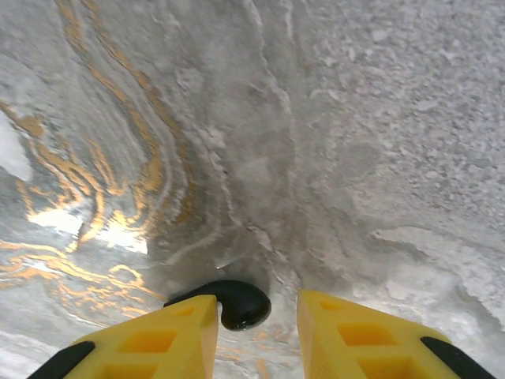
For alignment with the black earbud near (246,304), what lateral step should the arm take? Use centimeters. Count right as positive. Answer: -0.3
